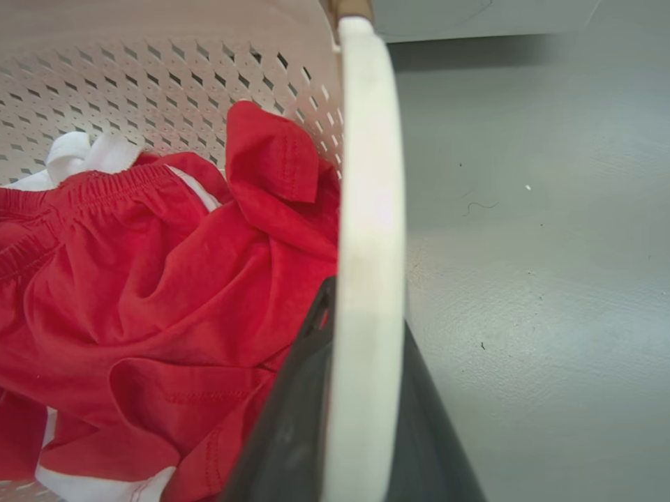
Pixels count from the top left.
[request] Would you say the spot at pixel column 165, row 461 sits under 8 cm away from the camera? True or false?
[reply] False
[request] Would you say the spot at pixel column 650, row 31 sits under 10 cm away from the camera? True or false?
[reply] False
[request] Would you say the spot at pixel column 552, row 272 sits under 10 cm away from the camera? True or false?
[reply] False
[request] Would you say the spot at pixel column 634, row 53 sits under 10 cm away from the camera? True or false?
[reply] False
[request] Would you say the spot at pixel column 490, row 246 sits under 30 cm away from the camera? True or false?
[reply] True
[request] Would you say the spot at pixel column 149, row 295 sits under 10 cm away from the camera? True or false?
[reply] False
